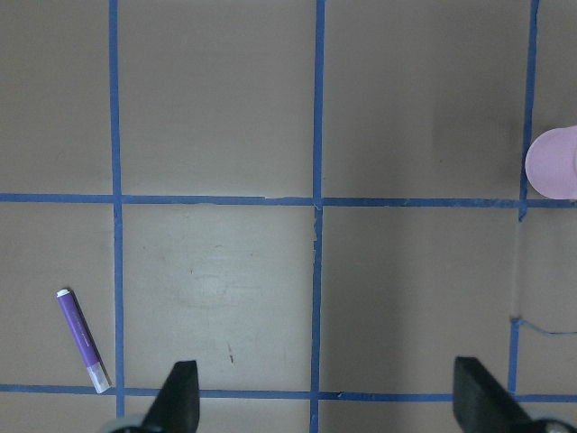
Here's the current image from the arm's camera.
> Splitting the image down the middle and listing items per half, on which half's list, right or left, does the pink cup not appear?
1) right
2) left
2
> If the pink cup were pushed to the right in the image, would it end up nearer the photo's centre?
1) yes
2) no
2
